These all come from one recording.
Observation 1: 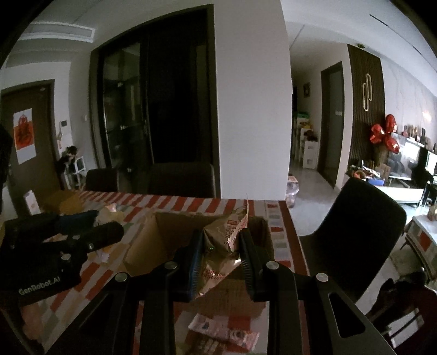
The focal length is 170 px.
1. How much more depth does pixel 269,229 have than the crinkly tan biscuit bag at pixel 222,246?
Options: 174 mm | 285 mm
174 mm
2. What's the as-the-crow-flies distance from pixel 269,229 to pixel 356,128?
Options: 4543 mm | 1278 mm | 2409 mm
2409 mm
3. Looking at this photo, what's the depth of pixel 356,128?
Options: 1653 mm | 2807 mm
1653 mm
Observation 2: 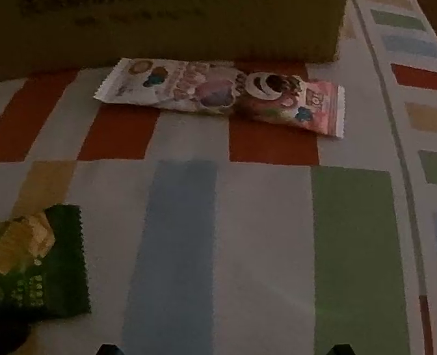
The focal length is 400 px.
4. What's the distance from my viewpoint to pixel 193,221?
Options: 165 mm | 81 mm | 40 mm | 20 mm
165 mm
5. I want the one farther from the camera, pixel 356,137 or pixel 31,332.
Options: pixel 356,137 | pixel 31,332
pixel 356,137
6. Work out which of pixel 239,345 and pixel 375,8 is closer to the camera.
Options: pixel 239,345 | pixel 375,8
pixel 239,345
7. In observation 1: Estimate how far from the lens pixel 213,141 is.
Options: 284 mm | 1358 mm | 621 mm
1358 mm
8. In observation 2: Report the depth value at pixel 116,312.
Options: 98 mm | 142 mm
142 mm
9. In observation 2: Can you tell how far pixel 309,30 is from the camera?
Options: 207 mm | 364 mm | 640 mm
207 mm
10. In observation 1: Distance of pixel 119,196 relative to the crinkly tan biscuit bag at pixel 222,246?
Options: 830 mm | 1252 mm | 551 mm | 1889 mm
830 mm
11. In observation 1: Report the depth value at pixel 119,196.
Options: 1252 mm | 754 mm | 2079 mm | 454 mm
754 mm
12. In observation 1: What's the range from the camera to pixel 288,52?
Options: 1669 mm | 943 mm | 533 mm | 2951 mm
943 mm
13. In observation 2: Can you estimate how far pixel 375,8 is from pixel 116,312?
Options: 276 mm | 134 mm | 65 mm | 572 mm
276 mm
